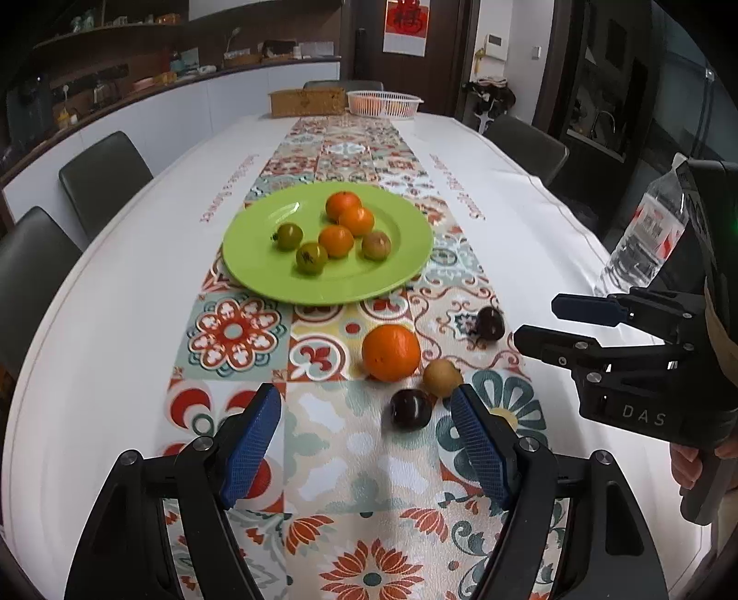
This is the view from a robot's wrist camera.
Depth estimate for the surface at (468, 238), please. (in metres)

0.323 m.

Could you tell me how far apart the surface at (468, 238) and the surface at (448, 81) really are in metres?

2.316 m.

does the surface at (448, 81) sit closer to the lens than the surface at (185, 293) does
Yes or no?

No.

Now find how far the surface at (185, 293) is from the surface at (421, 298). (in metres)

0.231 m.

